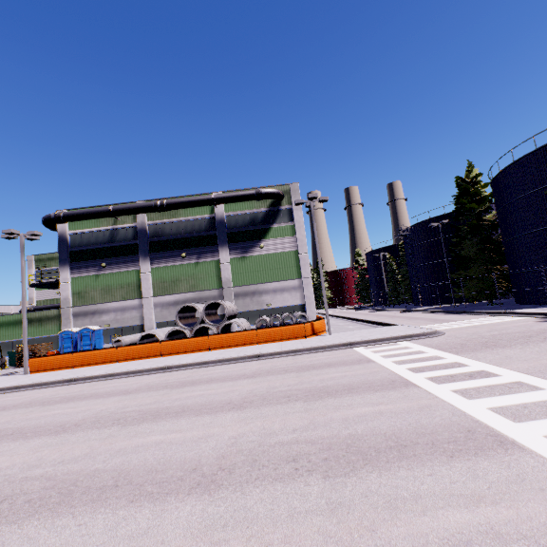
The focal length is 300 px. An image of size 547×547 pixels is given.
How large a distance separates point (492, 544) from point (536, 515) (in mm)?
771

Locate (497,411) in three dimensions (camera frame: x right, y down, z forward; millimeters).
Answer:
(4590, 2831, 6088)

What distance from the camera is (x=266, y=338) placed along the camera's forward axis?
68.9ft

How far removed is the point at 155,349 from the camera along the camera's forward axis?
21122 mm

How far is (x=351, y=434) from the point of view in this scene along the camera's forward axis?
599 cm

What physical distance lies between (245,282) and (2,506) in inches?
1019

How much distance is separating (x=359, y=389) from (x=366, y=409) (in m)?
1.64

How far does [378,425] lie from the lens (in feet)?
20.4

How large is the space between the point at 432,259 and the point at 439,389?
3922cm

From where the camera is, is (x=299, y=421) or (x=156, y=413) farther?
(x=156, y=413)

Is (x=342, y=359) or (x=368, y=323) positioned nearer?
(x=342, y=359)

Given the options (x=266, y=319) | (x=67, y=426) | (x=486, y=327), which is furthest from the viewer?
(x=266, y=319)

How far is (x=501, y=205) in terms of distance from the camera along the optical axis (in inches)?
1092

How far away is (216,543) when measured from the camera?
3.64 meters

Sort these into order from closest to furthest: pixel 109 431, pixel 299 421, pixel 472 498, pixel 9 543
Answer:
pixel 472 498, pixel 9 543, pixel 299 421, pixel 109 431

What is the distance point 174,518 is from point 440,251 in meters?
44.8

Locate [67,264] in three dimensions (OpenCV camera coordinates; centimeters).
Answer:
(-2056, -91, 3117)

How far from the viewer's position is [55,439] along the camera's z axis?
8122 mm

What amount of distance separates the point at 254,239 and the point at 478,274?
969 inches

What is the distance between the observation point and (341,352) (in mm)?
15228

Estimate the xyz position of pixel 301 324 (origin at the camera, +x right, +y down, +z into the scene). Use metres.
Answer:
(1.98, 3.53, 21.11)

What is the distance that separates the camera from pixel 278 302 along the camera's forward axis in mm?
30523

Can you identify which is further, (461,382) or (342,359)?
(342,359)
